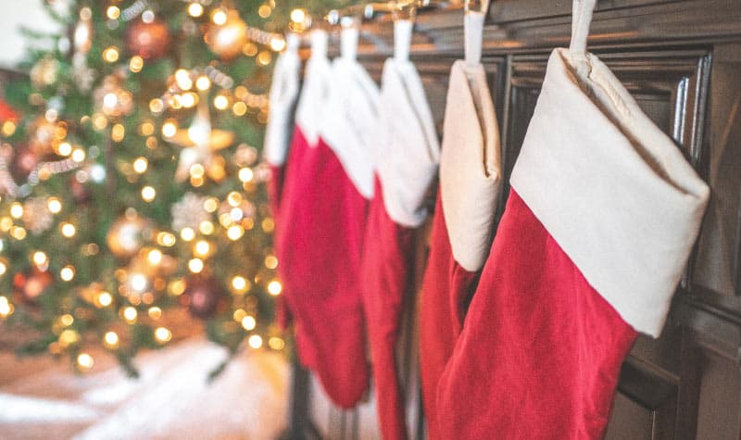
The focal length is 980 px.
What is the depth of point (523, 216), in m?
0.823
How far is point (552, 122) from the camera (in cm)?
79.6
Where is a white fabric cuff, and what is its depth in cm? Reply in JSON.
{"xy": [611, 191], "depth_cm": 75.5}
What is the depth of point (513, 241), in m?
0.823
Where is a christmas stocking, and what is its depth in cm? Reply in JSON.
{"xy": [333, 232], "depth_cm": 118.0}
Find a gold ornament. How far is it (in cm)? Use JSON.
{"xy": [228, 36], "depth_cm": 142.3}
